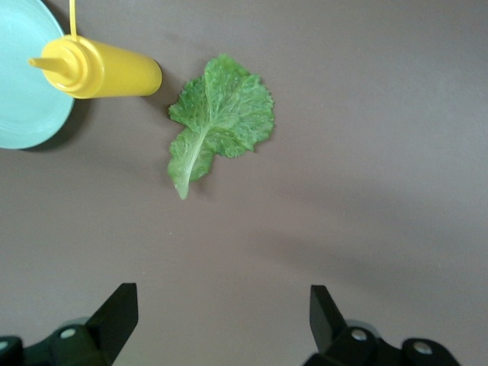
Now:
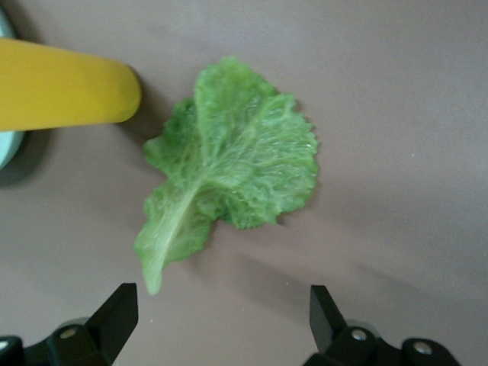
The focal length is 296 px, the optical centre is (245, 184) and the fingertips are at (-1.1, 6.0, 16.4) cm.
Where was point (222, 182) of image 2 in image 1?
[222, 126]
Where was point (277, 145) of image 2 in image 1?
[250, 103]
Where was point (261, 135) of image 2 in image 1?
[242, 98]
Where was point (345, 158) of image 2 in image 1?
[288, 109]
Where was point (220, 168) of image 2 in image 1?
[220, 118]
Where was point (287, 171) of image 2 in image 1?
[257, 118]
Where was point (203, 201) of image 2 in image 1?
[209, 140]
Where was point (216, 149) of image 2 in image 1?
[217, 107]
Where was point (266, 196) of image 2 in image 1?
[247, 133]
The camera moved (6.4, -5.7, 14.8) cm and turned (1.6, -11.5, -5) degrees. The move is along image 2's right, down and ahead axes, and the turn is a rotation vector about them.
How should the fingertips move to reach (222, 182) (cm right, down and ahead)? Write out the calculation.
Match in image 1: (222, 126)
Lens distortion: small
With the camera's turn undone = (222, 126) rotated by (-1.6, 11.5, 5) degrees = (286, 135)
Shift in x = 286 - 222 = 64 px
Pixels from centre = 286 - 245 = 41 px
Depth = (focal length * move right - pixels from centre * move ahead) / shift = (296 * 6.4 - 41 * 14.8) / 64 = (1894.4 - 606.8) / 64 = 1287.6 / 64 = 20.1 cm
Right of the camera = (x - centre x) * depth / focal length = (222 - 245) * 20.1 / 296 = -1.6 cm
Down from the camera = (y - centre y) * depth / focal length = (182 - 184) * 20.1 / 296 = -0.1 cm
Offset = (right, down, depth) - fingertips = (-1.6, -0.1, 20.1) - (-1.1, 6.0, 16.4) = (-0.5, -6.1, 3.7) cm
Between the fingers? no
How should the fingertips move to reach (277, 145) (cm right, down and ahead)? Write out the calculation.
Match in image 1: (250, 103)
Lens distortion: small
With the camera's turn undone = (250, 103) rotated by (-1.6, 11.5, 5) degrees = (317, 113)
Shift in x = 317 - 277 = 40 px
Pixels from centre = 317 - 245 = 72 px
Depth = (focal length * move right - pixels from centre * move ahead) / shift = (296 * 6.4 - 72 * 14.8) / 40 = (1894.4 - 1065.6) / 40 = 828.8 / 40 = 20.7 cm
Right of the camera = (x - centre x) * depth / focal length = (277 - 245) * 20.7 / 296 = 2.2 cm
Down from the camera = (y - centre y) * depth / focal length = (145 - 184) * 20.7 / 296 = -2.7 cm
Offset = (right, down, depth) - fingertips = (2.2, -2.7, 20.7) - (-1.1, 6.0, 16.4) = (3.3, -8.7, 4.3) cm
Between the fingers? no
